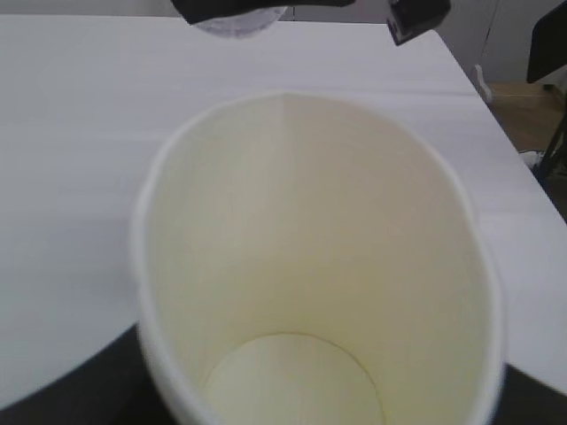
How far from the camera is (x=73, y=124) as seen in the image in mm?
312

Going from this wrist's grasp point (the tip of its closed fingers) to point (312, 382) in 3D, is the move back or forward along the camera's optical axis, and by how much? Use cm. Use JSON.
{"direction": "forward", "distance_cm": 3.2}

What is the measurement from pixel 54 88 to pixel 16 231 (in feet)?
0.575

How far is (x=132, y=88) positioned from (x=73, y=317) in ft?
0.747

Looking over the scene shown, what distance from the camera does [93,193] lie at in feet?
0.827

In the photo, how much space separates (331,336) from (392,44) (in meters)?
0.365

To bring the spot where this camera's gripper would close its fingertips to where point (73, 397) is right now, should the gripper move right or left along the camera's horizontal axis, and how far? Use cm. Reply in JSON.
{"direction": "left", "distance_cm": 3.5}

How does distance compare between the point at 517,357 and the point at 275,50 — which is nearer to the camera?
the point at 517,357

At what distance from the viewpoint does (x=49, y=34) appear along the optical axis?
0.451m

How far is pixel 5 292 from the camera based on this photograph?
0.196 m

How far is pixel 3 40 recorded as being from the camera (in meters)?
0.439

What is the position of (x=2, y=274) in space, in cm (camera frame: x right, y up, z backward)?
(-13.0, -3.5, -20.4)

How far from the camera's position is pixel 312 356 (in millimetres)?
159

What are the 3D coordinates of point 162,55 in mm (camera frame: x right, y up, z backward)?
(-115, 135, -415)

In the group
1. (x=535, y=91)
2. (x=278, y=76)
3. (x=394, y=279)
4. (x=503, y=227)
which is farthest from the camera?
(x=535, y=91)

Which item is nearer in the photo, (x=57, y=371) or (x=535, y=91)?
(x=57, y=371)

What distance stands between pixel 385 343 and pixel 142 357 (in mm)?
74

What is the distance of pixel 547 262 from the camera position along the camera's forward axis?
0.702 ft

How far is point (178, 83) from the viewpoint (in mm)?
368

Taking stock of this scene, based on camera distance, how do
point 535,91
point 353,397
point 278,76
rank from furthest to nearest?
point 535,91
point 278,76
point 353,397

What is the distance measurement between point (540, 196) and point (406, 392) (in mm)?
193

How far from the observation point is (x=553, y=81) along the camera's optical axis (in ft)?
6.717

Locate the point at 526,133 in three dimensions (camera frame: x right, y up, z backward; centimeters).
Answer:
(94.6, 25.2, -171.3)

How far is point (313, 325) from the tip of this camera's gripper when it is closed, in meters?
0.043

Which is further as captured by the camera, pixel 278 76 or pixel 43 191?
pixel 278 76

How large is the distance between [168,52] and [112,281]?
284 mm

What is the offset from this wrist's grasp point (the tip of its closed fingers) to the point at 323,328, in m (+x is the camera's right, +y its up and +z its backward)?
(0.012, -0.015, -0.038)
